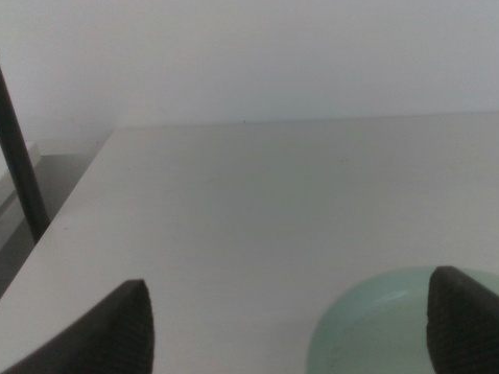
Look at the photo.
Operator: Which direction, left or right, aligns the end effector with the dark upright pole? Answer in JSON.
Robot: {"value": "left"}
Operator: Which direction, left or right, aligns the end effector with the green bowl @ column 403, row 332? Answer in JSON.
Robot: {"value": "right"}
Operator: Looking at the wrist camera feed, what's the up/down separation between the green bowl and the gripper's pointing line? [inches] Answer in JSON. Positive means up.
Robot: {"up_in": -5.1}
Operator: Along the gripper's axis, how far is the dark upright pole ahead of the jaws? [inches] Answer in JSON.
Robot: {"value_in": 10.7}
